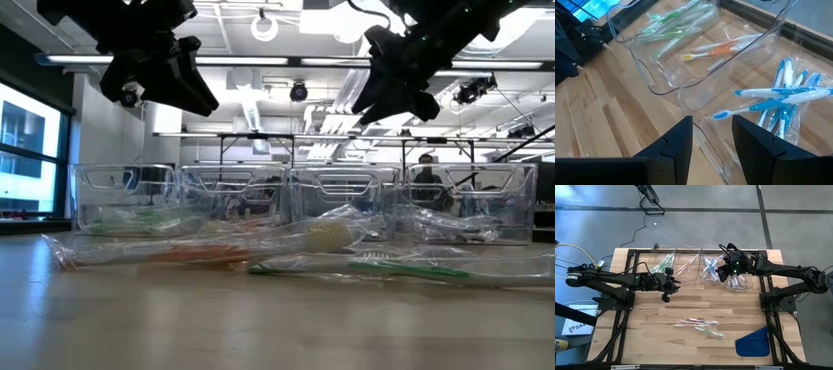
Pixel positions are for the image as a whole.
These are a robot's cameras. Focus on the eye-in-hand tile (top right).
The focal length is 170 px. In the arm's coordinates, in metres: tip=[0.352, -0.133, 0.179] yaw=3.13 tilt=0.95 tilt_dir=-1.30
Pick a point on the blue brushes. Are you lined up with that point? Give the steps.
Blue brushes: at (789, 97)
Where the gripper would land if lowered straight down: (749, 160)
Offset right in the picture ~ 0.071 m
Offset up in the picture ~ 0.076 m
Picture right, in the arm's axes = (cos(yaw), sin(yaw)) = (cos(3.13), sin(3.13)) = (-1.000, 0.012)
Picture up, in the arm's axes = (-sin(yaw), cos(yaw)) = (-0.012, -1.000)
Move = offset right * picture right + offset up * picture up = 0.071 * (-1.000, 0.012) + 0.076 * (-0.012, -1.000) = (-0.072, -0.075) m
Goal = tip + move = (0.352, -0.133) + (-0.072, -0.075) = (0.280, -0.208) m
Distance to move = sqrt((-0.072)**2 + (-0.075)**2) = 0.104 m
Lined up (within 0.02 m)? 0.104 >= 0.02, so no
